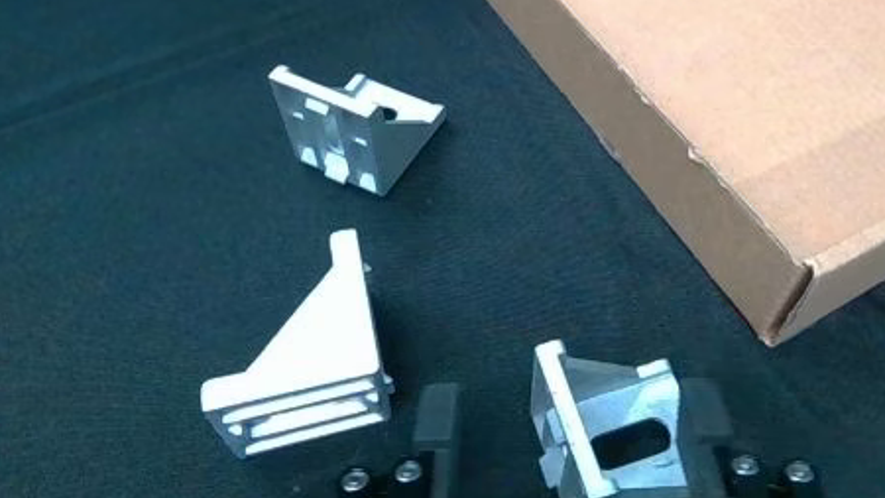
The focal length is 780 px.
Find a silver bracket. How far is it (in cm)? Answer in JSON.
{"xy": [362, 130], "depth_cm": 22.2}
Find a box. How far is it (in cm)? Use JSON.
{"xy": [838, 36], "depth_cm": 29.7}
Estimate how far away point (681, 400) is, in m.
0.15
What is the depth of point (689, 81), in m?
0.28
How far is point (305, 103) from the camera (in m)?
0.22
